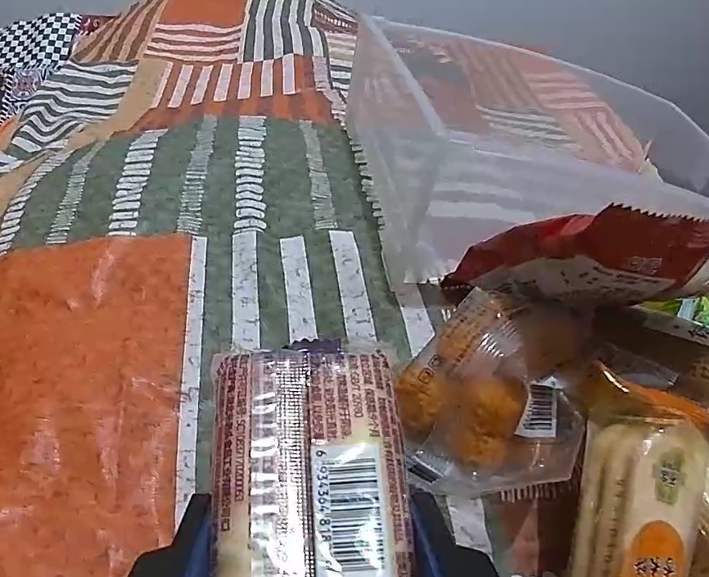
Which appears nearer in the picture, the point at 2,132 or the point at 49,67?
the point at 2,132

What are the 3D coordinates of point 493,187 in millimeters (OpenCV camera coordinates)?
(52, -39, 184)

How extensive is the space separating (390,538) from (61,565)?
4.26 inches

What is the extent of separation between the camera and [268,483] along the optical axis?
9.7 centimetres

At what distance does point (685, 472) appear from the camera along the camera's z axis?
0.119 m

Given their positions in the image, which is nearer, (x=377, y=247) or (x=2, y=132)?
(x=377, y=247)

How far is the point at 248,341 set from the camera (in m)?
0.196

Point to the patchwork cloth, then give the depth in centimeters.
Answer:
[45, 383], 16.8 centimeters

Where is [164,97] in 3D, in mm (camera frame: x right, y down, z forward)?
(-192, -208, 477)

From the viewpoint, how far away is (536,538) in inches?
5.61

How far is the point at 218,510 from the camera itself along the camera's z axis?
95 millimetres

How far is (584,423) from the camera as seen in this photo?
0.441 ft

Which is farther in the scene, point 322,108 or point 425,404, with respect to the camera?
point 322,108

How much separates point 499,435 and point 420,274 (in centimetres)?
9.5

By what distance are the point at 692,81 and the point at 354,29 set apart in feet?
5.771

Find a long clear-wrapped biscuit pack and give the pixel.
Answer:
(315, 531)

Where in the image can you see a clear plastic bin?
(487, 121)

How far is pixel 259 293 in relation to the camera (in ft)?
0.702

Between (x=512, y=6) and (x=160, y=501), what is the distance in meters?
1.771

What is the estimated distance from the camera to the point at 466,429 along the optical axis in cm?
14.2
